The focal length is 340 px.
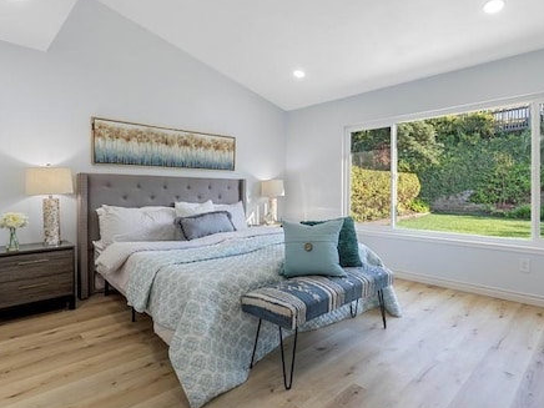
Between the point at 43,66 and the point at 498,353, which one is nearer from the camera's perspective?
the point at 498,353

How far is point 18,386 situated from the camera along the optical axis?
2108 millimetres

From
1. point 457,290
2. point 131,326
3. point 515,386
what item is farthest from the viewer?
point 457,290

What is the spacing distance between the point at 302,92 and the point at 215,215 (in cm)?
222

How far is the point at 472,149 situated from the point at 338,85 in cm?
179

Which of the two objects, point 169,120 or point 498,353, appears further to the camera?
point 169,120

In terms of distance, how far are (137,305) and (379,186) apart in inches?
127

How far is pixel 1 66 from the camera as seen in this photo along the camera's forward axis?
3.19m

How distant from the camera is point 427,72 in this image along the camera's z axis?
365cm

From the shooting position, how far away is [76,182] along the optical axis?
142 inches

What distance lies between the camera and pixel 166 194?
411 centimetres

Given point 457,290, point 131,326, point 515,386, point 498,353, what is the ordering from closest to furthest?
point 515,386 → point 498,353 → point 131,326 → point 457,290

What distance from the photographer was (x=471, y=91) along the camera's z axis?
340 cm

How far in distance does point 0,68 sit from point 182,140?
1.76m

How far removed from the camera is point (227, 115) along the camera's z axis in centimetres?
473

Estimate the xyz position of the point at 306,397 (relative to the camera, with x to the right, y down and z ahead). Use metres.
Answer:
(0.19, 1.03, 1.88)

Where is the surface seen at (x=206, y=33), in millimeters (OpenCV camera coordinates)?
(-702, -1873, 3718)

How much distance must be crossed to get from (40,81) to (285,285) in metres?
3.06

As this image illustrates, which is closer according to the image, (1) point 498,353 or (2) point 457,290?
(1) point 498,353

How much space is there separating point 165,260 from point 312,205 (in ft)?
9.71

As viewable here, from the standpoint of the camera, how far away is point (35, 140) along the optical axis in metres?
3.39

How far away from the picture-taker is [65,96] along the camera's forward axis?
3.52 metres

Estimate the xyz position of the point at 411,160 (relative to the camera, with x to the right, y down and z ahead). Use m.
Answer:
(1.76, -0.55, 4.16)
